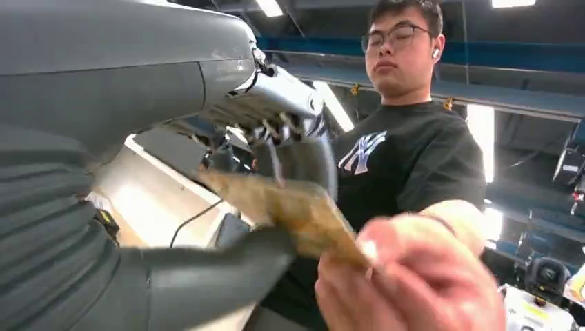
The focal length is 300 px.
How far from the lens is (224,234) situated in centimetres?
50.2

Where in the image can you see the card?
(290,214)
